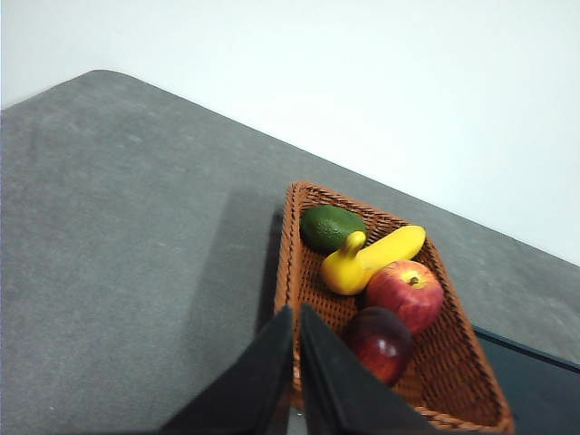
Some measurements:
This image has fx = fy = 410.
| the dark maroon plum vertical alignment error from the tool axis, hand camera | Down: 0.13m. |
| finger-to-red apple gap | 0.27m. |
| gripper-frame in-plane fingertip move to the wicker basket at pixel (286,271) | Left: 0.01m / down: 0.09m. |
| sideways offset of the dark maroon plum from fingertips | Right: 0.06m. |
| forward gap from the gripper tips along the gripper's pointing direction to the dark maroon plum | 0.16m. |
